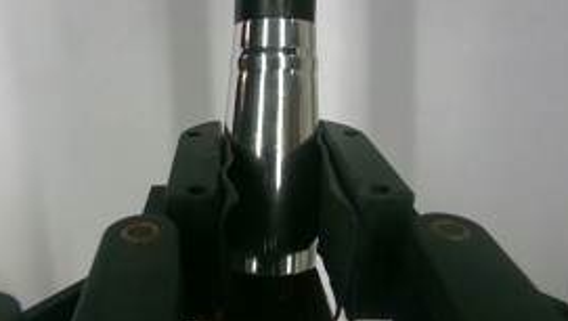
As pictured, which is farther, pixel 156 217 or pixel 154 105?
pixel 154 105

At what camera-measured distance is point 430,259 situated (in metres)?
0.07

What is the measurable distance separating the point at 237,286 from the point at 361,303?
0.03 meters

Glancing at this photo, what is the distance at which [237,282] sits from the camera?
0.309 feet

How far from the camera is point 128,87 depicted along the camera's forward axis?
0.636 feet

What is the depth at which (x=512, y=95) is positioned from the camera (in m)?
0.20

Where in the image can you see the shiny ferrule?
(273,137)

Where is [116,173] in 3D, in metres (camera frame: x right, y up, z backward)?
(-0.075, -0.006, -0.197)

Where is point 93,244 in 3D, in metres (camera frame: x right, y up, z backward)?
(-0.088, -0.038, -0.200)

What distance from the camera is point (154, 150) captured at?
0.646 ft

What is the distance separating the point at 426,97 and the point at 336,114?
3.8 centimetres

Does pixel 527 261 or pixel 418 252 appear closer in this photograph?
pixel 418 252

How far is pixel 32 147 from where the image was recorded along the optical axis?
7.66 inches

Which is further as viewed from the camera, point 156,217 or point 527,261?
point 527,261

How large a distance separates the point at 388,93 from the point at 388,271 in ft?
0.43

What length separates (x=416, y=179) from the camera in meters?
0.20

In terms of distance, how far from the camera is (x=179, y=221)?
3.06 inches

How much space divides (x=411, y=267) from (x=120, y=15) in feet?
0.55
